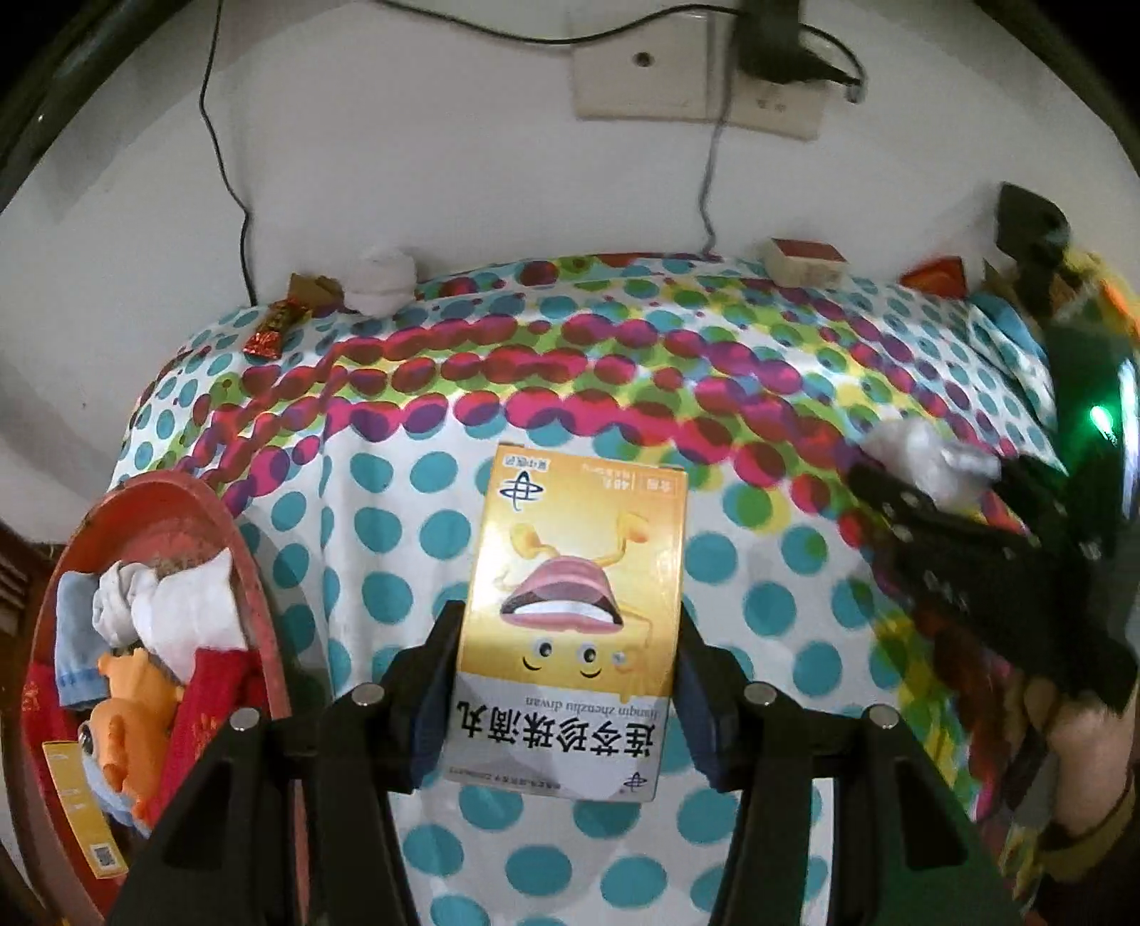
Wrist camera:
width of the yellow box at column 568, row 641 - 0.050 meters
